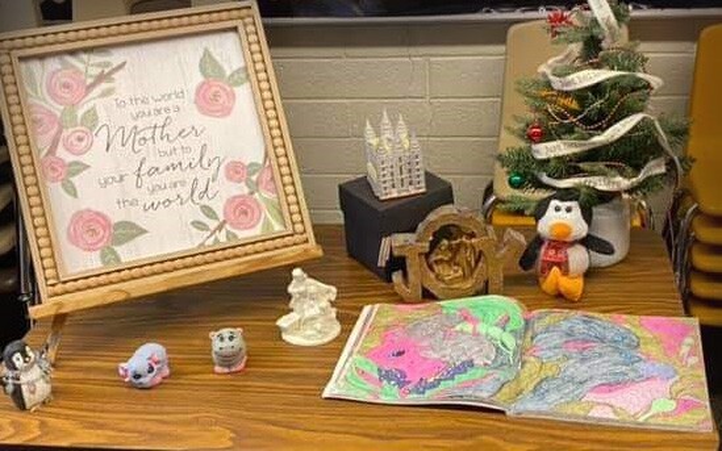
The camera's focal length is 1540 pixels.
[INFO] the book page located at [612, 371] depth (from camera) (metres): 2.04
[INFO] the black pedestal box located at [384, 218] vs the surface at [696, 221] closest: black pedestal box located at [384, 218]
[INFO] the open book located at [529, 362] distance from lens (metres): 2.08
[INFO] depth of the wooden nativity ornament located at [453, 255] (metres): 2.26
[INFO] range to the penguin plush toy located at [562, 245] (metres): 2.25
[INFO] line length the penguin plush toy located at [562, 245] to the book page located at [612, 371] (metres): 0.27
[INFO] the surface at [457, 229] z-depth (metres): 2.24
[INFO] viewer distance to the surface at [683, 12] (metres): 2.97
